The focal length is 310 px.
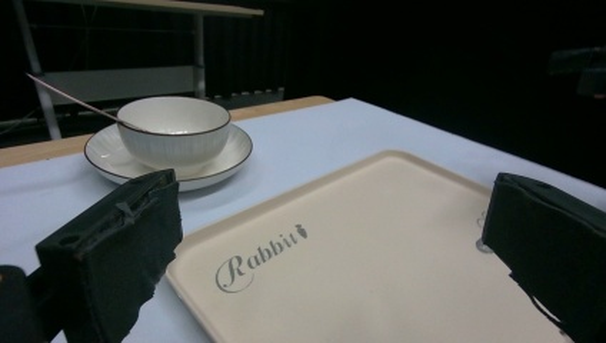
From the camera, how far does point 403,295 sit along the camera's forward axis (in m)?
0.248

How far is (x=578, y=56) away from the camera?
13.81 inches

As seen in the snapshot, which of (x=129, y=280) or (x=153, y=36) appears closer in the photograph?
(x=129, y=280)

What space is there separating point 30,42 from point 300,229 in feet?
5.094

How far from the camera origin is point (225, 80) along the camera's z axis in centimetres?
249.3

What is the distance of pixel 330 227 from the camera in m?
0.311

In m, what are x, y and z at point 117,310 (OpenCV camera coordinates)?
(-0.037, 0.028, 0.061)

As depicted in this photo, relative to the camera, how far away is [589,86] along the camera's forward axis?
0.296m

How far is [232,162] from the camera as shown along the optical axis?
0.367m

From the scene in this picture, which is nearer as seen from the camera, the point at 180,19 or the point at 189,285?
the point at 189,285

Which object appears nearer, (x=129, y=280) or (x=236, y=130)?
(x=129, y=280)

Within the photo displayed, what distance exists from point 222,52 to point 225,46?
4.8 centimetres

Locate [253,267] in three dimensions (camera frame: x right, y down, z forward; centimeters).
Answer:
(-4.0, 7.8, 25.2)

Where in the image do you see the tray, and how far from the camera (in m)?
(372, 250), 0.290 m

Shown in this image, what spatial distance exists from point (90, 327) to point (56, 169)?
368 mm

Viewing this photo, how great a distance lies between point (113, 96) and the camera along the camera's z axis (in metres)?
1.608

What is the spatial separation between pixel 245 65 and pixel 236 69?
0.088 meters

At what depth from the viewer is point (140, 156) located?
30.3 centimetres
